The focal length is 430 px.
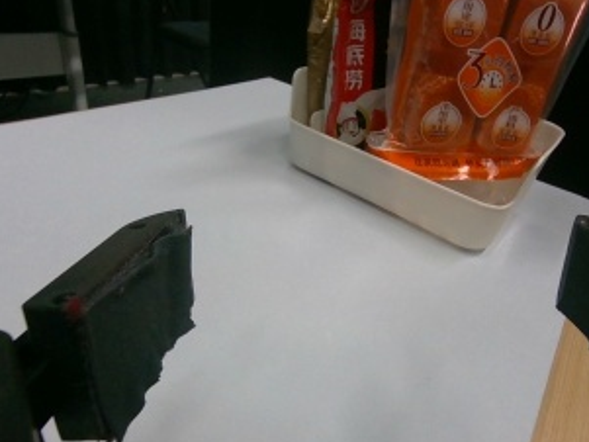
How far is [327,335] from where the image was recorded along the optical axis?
0.26 metres

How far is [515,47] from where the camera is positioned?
0.31m

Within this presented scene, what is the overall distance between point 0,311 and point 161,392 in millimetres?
105

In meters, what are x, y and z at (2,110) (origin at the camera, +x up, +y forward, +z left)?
(0.474, 1.937, 1.239)

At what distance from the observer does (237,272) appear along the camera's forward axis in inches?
11.62

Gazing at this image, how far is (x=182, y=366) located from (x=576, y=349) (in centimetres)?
27.4

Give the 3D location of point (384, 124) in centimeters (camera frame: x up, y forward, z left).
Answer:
(9.1, 39.1, -8.5)

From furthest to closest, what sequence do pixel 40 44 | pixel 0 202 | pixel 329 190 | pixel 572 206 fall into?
pixel 40 44
pixel 572 206
pixel 329 190
pixel 0 202

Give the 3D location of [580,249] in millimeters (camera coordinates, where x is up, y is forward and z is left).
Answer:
(-6, 82, -59)

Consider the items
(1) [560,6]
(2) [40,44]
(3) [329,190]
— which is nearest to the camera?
(1) [560,6]

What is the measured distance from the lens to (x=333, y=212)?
0.38m

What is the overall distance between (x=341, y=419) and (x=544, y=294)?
0.20m

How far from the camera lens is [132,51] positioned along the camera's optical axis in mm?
2371

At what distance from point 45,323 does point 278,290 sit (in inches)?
8.82

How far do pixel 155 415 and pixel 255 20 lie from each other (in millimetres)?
1340

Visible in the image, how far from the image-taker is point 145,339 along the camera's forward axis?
8.1 centimetres

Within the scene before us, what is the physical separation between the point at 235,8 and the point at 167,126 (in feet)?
3.43

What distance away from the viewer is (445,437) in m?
0.21

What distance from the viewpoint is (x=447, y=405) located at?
0.733 feet

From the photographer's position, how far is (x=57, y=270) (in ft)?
0.91

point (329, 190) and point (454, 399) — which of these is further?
point (329, 190)

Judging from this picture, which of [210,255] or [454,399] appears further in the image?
[210,255]

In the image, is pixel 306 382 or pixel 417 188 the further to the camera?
pixel 417 188
